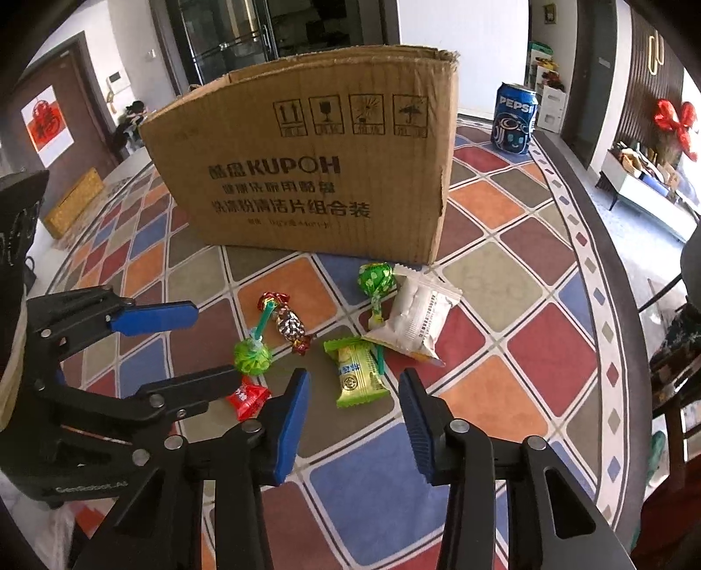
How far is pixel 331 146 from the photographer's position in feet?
0.428

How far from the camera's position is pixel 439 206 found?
0.149 meters

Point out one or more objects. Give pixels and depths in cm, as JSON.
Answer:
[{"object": "white snack pack", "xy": [416, 320], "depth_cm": 14.9}, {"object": "brown wrapped candy", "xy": [292, 326], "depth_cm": 16.8}, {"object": "Pepsi can", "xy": [515, 118], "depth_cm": 25.8}, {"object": "yellow-green packet", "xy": [359, 372], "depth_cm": 14.9}]

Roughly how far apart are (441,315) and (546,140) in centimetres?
48.4

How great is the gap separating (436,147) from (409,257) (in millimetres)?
92

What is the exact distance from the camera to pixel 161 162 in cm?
15.6

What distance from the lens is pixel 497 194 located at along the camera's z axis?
0.827ft

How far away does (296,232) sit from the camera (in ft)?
0.666

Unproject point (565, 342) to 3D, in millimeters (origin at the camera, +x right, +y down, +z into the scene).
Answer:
(158, 30, 155)

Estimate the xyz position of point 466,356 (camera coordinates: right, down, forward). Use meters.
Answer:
(0.072, 0.035, 0.162)

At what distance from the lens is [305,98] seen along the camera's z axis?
0.107 m

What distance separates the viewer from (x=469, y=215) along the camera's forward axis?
236 millimetres

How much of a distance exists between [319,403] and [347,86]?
0.175 metres

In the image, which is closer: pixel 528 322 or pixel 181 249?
pixel 528 322

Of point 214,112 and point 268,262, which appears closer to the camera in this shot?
point 214,112

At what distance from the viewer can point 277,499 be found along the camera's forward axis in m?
0.123

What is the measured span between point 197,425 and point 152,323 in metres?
0.077

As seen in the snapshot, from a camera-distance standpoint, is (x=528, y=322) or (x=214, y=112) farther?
(x=528, y=322)
